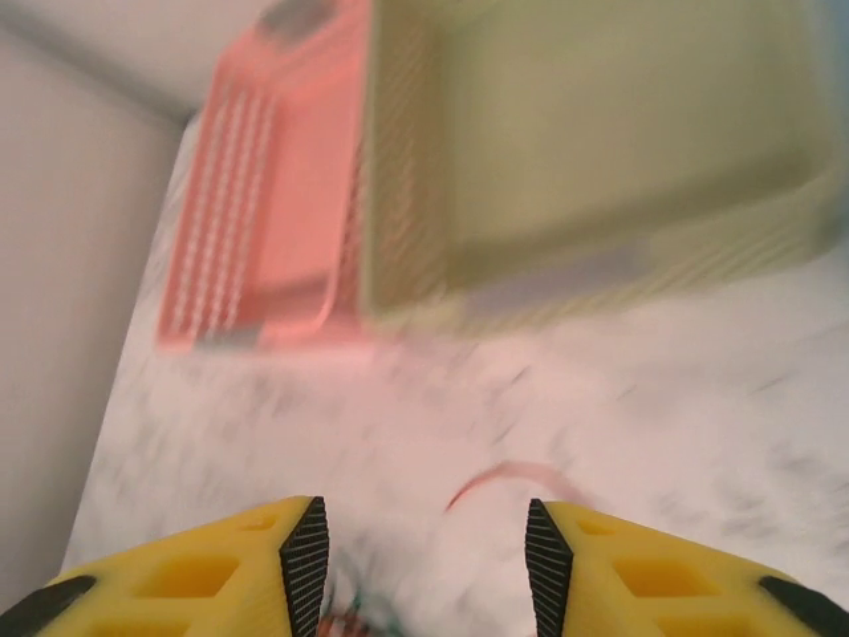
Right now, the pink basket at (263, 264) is 0.438 meters from the gripper tips.
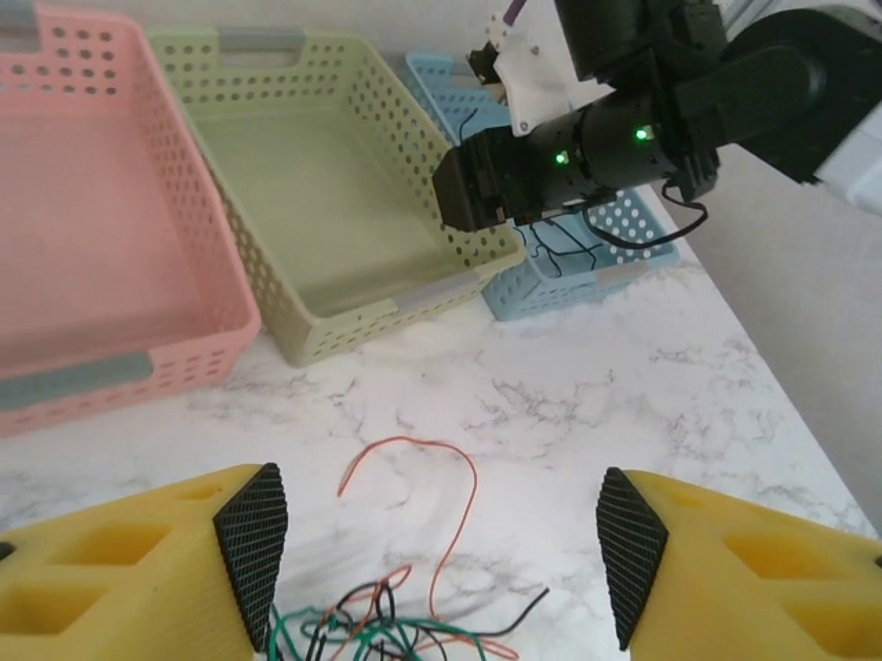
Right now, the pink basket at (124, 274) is 0.376 meters from the gripper tips.
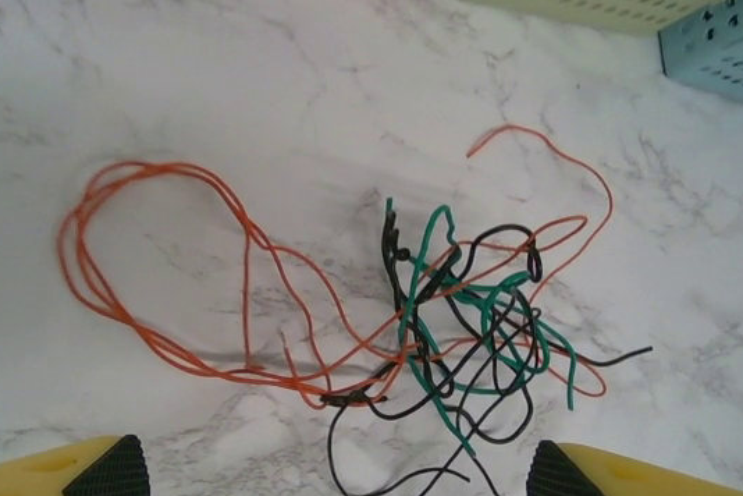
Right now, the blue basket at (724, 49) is 0.449 meters from the gripper tips.
